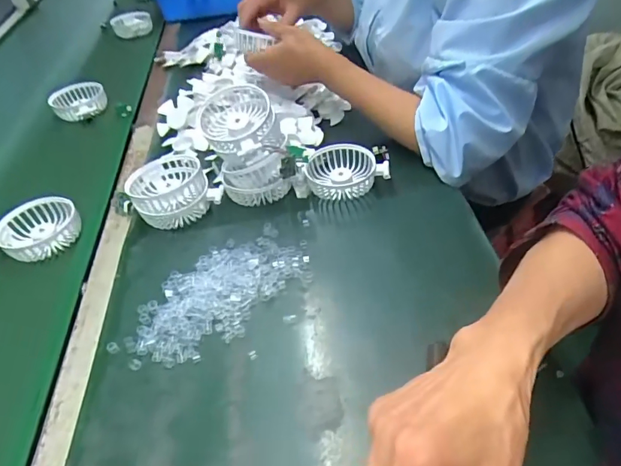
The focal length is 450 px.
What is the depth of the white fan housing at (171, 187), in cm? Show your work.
Edges: (123, 190), (207, 190)
True size ≈ 10.4 cm
Size in the image = 207 - 123 = 84 px
Distance = focal length · true size / size in the image = 450 · 10.4 / 84 = 55.7 cm
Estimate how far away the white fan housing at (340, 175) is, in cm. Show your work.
Edges: (301, 170), (389, 162)
True size ≈ 11.4 cm
Size in the image = √((389 - 301)² + (170 - 162)²) = 88 px
Distance = focal length · true size / size in the image = 450 · 11.4 / 88 = 58.3 cm
